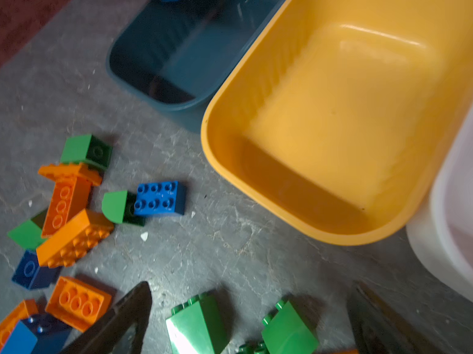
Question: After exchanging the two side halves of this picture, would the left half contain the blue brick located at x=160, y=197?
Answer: no

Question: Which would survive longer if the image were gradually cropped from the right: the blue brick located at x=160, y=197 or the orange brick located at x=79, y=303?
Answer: the orange brick

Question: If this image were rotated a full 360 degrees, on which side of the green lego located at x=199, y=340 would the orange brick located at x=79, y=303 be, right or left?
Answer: left

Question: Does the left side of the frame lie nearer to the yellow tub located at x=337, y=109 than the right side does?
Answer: no

